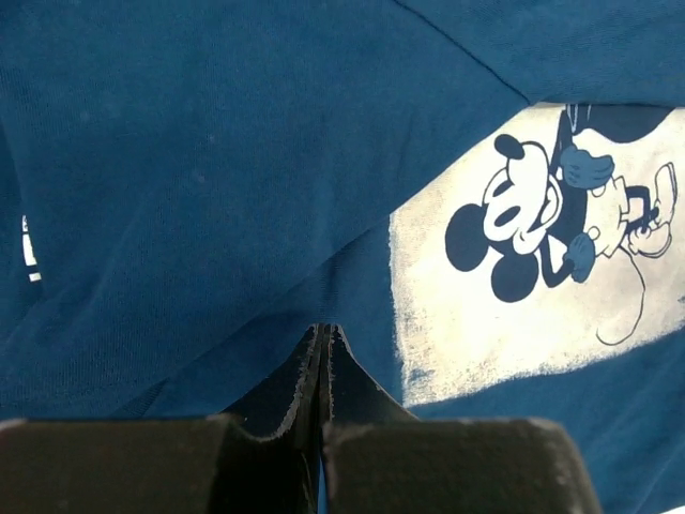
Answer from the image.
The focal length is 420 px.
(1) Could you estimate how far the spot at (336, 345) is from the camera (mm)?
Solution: 119 mm.
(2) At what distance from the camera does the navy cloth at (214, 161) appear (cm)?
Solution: It's 14.1 cm away.
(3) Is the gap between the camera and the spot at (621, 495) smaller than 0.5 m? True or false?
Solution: true
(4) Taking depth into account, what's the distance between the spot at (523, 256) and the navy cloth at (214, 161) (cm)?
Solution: About 14.1 cm, straight-line.
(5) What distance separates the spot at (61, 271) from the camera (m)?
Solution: 0.135 m from the camera.
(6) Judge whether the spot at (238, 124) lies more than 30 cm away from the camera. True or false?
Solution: false
